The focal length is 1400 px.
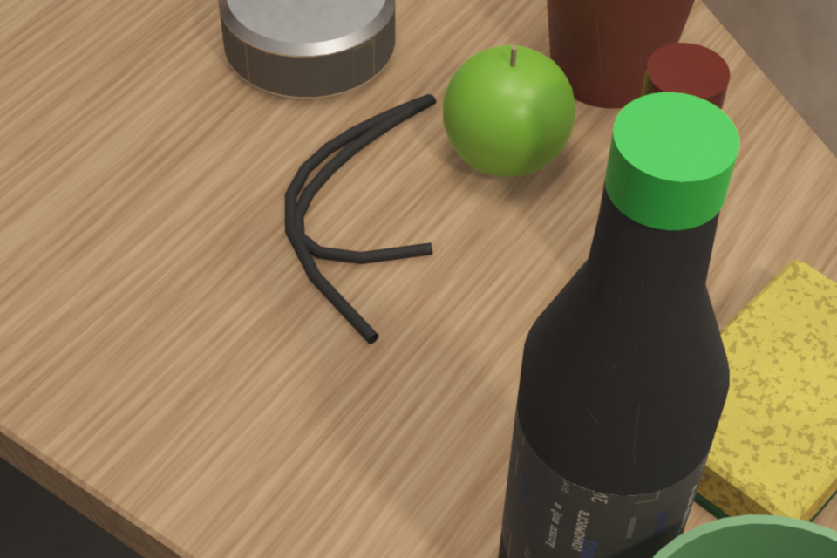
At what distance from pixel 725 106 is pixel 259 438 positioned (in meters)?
0.284

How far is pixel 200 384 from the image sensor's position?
566 mm

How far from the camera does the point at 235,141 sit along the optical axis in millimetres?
654

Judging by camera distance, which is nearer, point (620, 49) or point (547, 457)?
point (547, 457)

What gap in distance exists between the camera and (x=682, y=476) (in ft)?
1.330

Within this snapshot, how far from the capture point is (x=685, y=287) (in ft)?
1.168

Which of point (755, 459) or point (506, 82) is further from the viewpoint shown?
point (506, 82)

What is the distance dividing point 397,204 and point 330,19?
0.319ft

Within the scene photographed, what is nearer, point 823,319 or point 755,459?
point 755,459

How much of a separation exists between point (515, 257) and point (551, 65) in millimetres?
86

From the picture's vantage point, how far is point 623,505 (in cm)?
40.8

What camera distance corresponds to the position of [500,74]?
606 mm

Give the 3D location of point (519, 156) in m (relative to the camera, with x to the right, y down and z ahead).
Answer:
(0.044, -0.053, 0.610)

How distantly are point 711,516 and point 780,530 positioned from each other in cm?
11.5

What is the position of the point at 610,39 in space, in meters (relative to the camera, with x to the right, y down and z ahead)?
(0.087, -0.108, 0.630)

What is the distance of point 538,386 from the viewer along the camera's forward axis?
39.5cm

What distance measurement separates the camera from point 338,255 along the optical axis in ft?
1.982

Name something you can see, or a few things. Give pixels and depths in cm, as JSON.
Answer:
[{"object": "sponge", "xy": [778, 404], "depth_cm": 52.9}]
